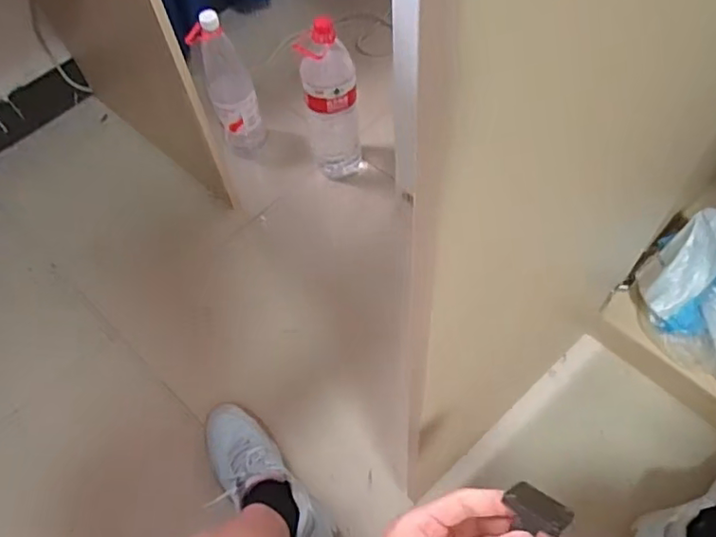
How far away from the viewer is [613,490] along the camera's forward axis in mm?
851

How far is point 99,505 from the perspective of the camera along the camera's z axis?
98.8 cm

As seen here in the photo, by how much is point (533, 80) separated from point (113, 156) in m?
0.959

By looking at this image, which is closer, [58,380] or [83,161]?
[58,380]

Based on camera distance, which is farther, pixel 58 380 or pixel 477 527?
pixel 58 380

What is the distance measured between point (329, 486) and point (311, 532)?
125mm

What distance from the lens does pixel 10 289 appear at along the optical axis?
1.147m

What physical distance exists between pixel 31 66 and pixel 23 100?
7.6cm

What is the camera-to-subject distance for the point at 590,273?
2.977 feet

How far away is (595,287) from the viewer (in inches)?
36.13

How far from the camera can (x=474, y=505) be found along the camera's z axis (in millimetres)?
352

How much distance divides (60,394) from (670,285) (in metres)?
1.063

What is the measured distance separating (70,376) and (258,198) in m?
0.517

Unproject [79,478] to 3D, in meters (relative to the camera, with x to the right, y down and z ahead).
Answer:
(-0.486, 0.368, 1.009)

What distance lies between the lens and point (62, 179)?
1.247m

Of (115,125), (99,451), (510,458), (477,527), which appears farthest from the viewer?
(115,125)

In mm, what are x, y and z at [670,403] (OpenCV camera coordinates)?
(499, 216, 910)

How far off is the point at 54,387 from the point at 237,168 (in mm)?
561

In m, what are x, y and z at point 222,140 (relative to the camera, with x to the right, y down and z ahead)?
(-0.285, -0.268, 1.237)

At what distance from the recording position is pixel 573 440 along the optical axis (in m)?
0.885

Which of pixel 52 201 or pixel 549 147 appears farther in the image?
pixel 52 201

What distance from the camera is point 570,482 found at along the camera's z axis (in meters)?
0.864

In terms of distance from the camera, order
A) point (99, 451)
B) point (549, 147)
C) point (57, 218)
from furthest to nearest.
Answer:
point (57, 218) → point (99, 451) → point (549, 147)
